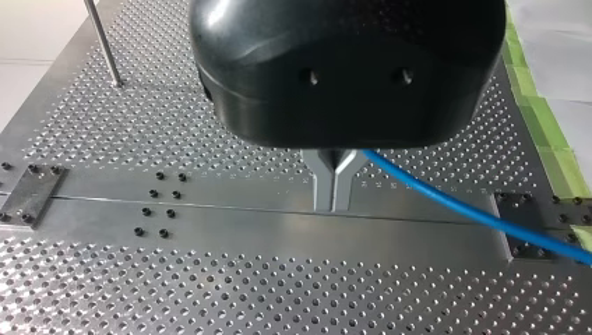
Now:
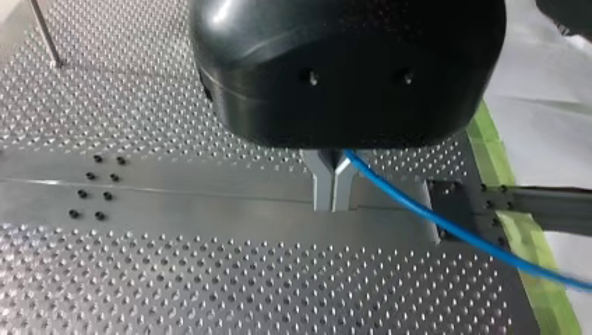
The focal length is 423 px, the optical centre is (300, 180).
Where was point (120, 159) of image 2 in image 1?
[182, 176]
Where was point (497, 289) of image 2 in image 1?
[580, 312]
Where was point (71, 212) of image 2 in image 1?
[137, 230]
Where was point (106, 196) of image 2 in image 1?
[170, 213]
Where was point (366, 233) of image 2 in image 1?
[432, 251]
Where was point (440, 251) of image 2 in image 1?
[513, 271]
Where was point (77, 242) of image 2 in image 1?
[143, 259]
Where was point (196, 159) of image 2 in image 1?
[253, 175]
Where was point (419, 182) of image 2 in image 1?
[486, 194]
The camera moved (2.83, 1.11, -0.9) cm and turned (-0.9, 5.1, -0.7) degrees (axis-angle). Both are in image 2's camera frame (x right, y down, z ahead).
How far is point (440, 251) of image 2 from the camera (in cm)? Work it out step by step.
Match in image 1: (513, 271)
Lens distortion: small
With the camera's turn undone = (513, 271) rotated by (0.9, -5.1, 0.7) degrees = (466, 263)
Shift in x = 466 - 440 = 26 px
Pixels from centre = 466 - 300 = 166 px
Depth = (focal length × move right - pixels from centre × move ahead) / shift = (423 × 2.83 - 166 × (-0.9)) / 26 = (1197.09 - (-149.4)) / 26 = 1346.49 / 26 = 51.8 cm
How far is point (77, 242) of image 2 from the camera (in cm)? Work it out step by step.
Match in image 1: (143, 259)
Lens distortion: small
With the camera's turn undone = (143, 259) rotated by (0.9, -5.1, 0.7) degrees = (98, 253)
Shift in x = 98 - 77 = 21 px
Pixels from centre = 98 - 300 = -202 px
Depth = (focal length × move right - pixels from centre × move ahead) / shift = (423 × 2.83 - (-202) × (-0.9)) / 21 = (1197.09 - 181.8) / 21 = 1015.29 / 21 = 48.3 cm
